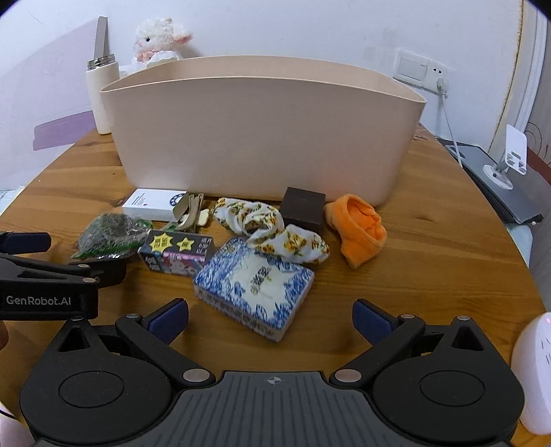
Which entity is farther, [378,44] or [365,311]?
[378,44]

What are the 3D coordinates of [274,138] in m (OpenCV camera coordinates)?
(-0.001, -0.076, 0.180)

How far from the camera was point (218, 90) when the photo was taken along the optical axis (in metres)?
0.151

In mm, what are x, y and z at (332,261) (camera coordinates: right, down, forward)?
(44, 16, 197)

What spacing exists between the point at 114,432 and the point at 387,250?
0.220 meters

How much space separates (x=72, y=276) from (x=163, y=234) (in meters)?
0.086

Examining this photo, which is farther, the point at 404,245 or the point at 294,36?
the point at 294,36

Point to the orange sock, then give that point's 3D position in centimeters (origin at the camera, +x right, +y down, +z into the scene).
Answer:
(358, 230), at (6.0, -0.7, 18.0)

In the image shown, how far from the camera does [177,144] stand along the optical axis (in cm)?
18.8

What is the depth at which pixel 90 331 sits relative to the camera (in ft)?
0.217

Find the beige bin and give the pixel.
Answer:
(255, 138)

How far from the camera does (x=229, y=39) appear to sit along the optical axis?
48.4 cm

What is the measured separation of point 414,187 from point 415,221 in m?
0.074

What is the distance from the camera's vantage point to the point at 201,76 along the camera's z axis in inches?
12.01

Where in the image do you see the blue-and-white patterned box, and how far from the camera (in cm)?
(255, 285), 15.0 cm

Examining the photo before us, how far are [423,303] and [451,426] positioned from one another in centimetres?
15.8

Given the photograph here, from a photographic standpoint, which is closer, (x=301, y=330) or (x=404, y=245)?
(x=301, y=330)

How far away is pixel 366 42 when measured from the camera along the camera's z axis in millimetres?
457

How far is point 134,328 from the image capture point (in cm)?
7.5

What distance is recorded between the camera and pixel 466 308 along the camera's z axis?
166 mm

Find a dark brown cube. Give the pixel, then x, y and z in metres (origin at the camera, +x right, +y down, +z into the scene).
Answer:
[303,208], at (0.020, -0.024, 0.190)
